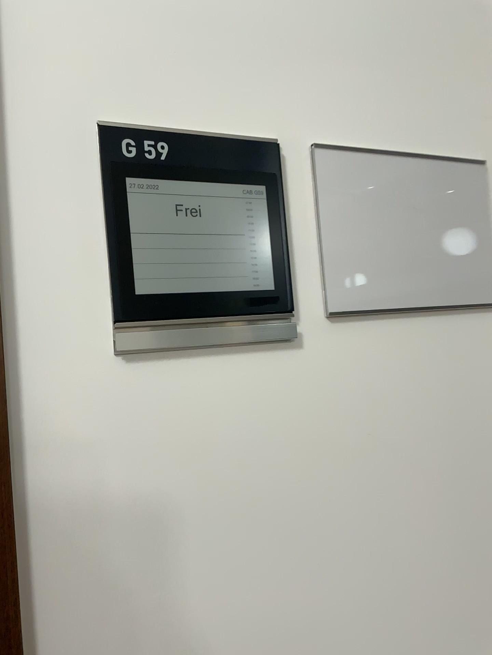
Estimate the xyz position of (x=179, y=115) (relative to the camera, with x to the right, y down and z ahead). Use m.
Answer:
(-0.07, -0.23, 0.61)

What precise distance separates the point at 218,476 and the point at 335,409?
17cm

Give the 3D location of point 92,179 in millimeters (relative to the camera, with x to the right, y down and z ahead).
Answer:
(-156, -144, 558)

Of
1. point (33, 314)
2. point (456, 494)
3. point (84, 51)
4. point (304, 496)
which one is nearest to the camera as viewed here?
point (33, 314)

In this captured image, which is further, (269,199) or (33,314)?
(269,199)

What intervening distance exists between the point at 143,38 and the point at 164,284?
272mm

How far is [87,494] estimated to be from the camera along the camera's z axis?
1.74ft

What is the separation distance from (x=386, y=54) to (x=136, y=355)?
54 cm

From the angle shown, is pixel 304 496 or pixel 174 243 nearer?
pixel 174 243

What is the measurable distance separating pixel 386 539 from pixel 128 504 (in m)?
0.34

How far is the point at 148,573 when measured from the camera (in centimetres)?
55

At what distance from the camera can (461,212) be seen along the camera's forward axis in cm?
79

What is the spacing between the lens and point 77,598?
1.70 feet

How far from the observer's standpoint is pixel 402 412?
71 centimetres

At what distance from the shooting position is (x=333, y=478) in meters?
0.65

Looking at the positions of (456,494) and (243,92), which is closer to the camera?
(243,92)

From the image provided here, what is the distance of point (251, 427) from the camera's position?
61 centimetres

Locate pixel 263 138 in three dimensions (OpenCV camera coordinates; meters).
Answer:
(0.02, -0.22, 0.65)

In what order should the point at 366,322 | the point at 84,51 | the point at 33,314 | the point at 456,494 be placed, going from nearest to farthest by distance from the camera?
the point at 33,314, the point at 84,51, the point at 366,322, the point at 456,494

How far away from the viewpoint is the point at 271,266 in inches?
24.9

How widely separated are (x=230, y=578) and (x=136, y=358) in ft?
0.85

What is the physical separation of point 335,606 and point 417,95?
2.23 ft

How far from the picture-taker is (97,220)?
554 mm
